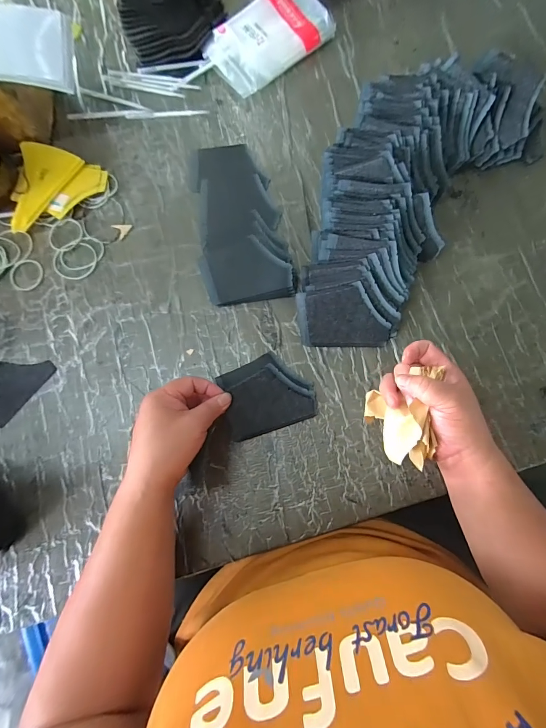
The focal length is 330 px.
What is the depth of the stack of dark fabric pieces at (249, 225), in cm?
42.4
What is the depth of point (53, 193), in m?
0.43
